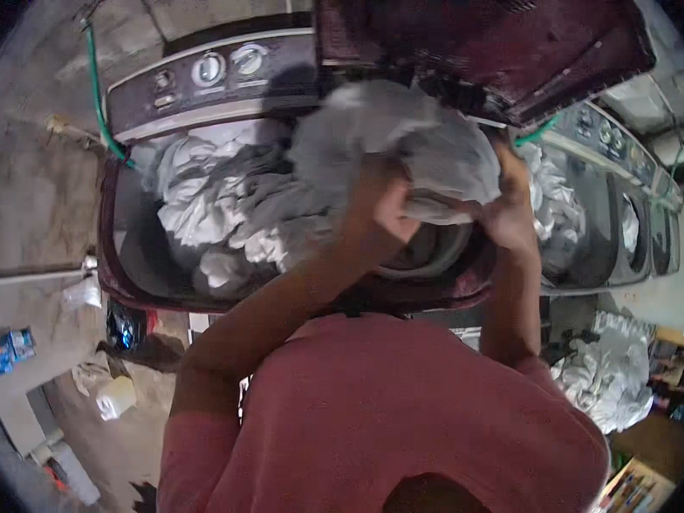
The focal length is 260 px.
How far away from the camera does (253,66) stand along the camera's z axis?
33.9 centimetres

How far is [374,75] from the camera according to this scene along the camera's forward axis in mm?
336

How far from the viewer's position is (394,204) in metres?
0.252

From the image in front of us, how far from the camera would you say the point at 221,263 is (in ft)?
1.598

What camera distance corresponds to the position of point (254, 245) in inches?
19.77

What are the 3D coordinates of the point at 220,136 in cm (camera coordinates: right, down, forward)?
(-30.1, -29.9, 55.4)

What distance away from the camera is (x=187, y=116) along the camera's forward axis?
38.9 cm

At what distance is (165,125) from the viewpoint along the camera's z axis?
0.391 m

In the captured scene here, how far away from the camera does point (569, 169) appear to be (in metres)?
0.594

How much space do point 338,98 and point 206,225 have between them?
1.297 feet

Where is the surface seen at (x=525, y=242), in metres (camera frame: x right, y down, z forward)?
(0.183, -0.014, 0.214)

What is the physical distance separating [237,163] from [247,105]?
0.644ft

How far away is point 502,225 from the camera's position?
201mm

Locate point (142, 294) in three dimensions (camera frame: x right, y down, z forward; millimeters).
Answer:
(-445, 83, 456)
